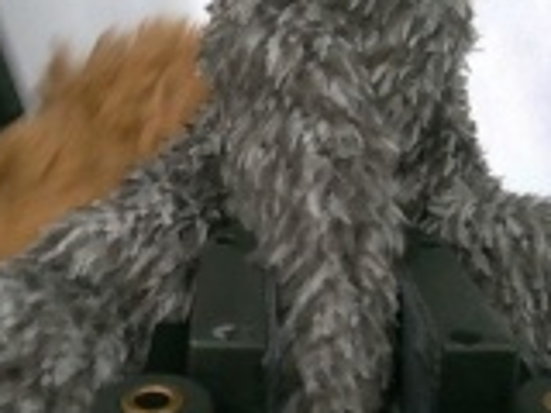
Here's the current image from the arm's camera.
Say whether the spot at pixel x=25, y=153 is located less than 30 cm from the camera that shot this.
Yes

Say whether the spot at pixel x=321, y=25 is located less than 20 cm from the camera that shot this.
Yes

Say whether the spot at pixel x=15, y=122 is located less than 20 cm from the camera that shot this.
Yes

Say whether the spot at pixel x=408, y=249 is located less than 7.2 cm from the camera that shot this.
No

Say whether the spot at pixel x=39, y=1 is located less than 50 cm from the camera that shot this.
Yes

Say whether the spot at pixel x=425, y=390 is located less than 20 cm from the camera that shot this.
Yes

